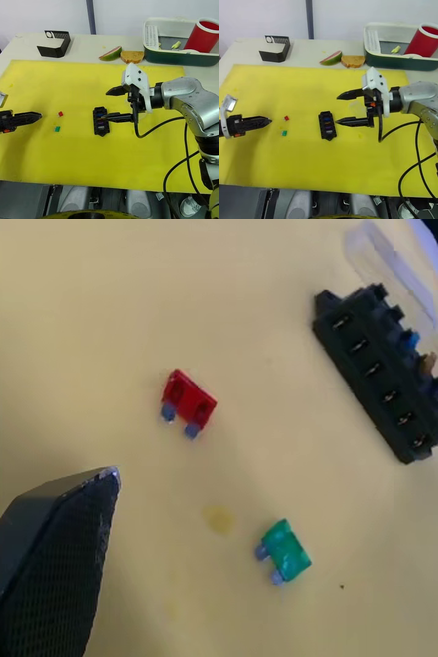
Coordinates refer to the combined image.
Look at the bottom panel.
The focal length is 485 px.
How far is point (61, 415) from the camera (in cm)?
12.2
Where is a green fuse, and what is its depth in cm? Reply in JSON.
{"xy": [284, 548], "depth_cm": 15.1}
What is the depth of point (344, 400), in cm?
23.7
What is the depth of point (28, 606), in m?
0.061
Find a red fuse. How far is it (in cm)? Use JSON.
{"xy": [190, 401], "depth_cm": 14.9}
